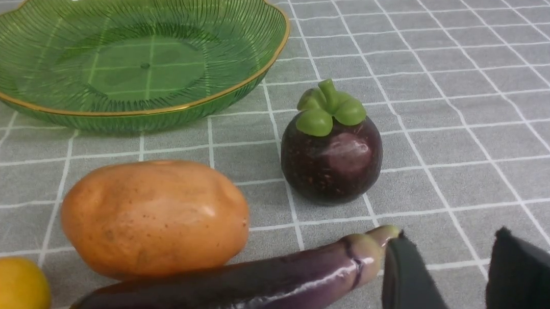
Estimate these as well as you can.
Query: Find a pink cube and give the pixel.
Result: Not found
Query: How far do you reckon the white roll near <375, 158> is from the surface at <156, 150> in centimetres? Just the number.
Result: Can't see any white roll
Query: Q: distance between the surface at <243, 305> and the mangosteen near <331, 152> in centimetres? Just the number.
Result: 10.0
